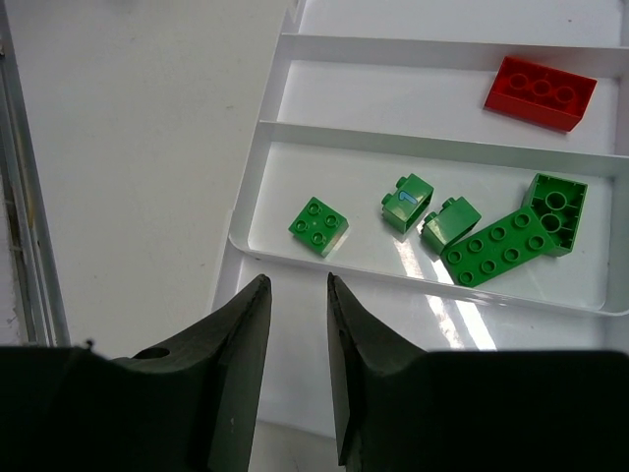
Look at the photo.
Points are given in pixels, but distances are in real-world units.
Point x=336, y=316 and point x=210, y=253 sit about 236 millimeters from each other.
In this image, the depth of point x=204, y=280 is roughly 317 millimeters.
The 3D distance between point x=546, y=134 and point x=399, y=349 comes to 279 millimeters.
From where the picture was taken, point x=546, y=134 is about 286 millimeters away.
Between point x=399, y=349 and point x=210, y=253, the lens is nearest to point x=399, y=349.
